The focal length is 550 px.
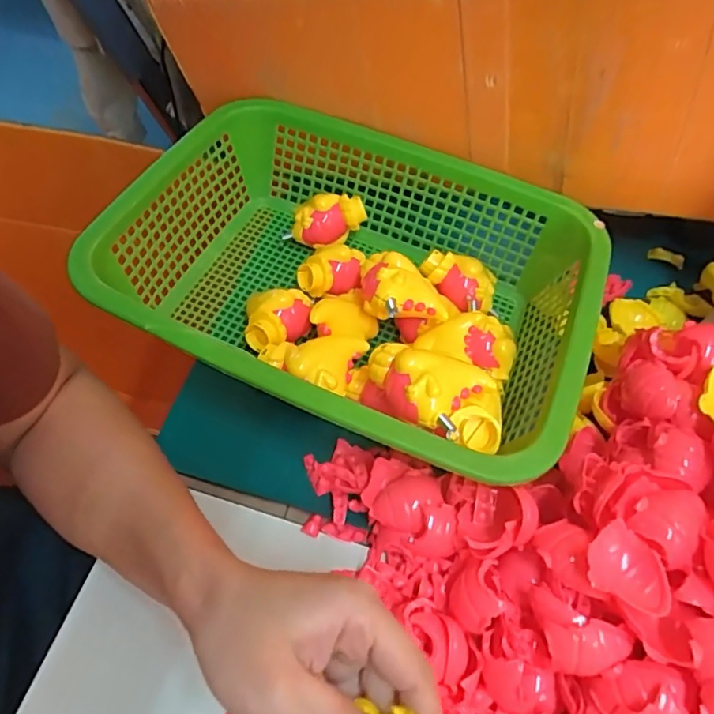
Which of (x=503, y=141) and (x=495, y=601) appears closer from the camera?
(x=495, y=601)

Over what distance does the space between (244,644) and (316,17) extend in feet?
1.45

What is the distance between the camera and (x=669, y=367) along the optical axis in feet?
1.22

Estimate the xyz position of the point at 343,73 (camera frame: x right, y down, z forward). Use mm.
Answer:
(-13, -263, 500)

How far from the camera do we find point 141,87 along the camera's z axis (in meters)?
0.77

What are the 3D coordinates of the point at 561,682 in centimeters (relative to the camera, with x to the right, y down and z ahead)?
(10.9, 17.3, 30.9)

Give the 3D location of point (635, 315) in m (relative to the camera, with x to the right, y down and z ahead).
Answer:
(0.238, -0.036, 0.485)

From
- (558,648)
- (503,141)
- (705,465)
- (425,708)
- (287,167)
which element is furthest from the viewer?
(287,167)

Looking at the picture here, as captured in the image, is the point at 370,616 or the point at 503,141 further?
the point at 503,141

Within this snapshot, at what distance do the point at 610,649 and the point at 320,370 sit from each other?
22.5cm

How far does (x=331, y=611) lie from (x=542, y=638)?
132mm

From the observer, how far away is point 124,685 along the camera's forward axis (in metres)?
0.32

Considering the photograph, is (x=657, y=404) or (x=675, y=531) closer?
(x=675, y=531)

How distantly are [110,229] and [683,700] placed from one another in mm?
428

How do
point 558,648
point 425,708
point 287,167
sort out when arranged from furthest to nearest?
point 287,167 → point 558,648 → point 425,708

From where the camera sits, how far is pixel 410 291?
396mm

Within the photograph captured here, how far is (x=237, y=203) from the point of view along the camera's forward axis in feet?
1.69

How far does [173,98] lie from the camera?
0.85m

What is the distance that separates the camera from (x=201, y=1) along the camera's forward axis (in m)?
0.42

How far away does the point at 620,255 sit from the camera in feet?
1.93

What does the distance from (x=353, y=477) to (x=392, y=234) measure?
0.800ft

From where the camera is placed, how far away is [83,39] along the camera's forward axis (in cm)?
81.2

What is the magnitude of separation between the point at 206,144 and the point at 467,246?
24.3 centimetres
